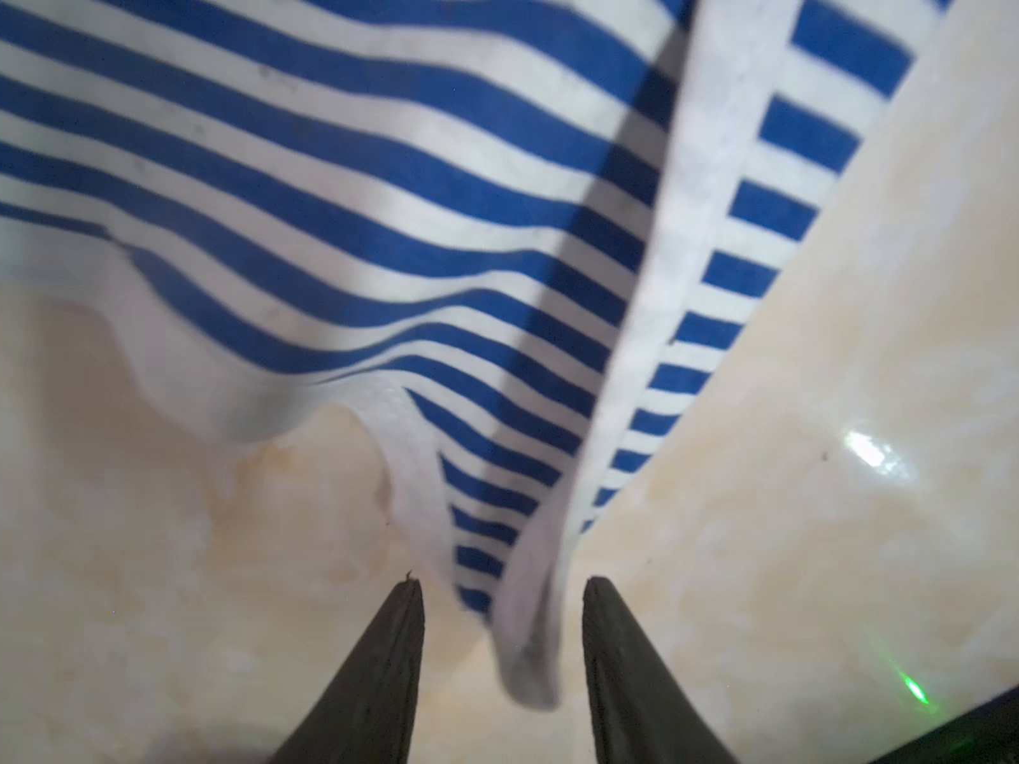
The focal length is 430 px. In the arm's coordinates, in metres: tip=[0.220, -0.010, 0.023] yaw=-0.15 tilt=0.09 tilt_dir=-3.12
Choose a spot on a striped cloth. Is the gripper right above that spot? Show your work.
Striped cloth: at (391, 208)
Spot straight below the gripper: (496, 560)
Error right in the image ≈ -0.017 m
Error up in the image ≈ 0.078 m
Image right, in the arm's axes = (cos(yaw), sin(yaw)) = (cos(-0.15), sin(-0.15)) = (0.989, -0.149)
Image up, in the arm's axes = (-sin(yaw), cos(yaw)) = (0.149, 0.989)
Move = error right × image right + error up × image up = -0.017 × (0.989, -0.149) + 0.078 × (0.149, 0.989) = (-0.005, 0.080) m
Goal = tip + move = (0.220, -0.010) + (-0.005, 0.080) = (0.215, 0.070) m
Length of the move = √((-0.005)² + 0.080²) = 0.080 m
Lined up (within 0.02 m)? 0.080 ≥ 0.02, so no
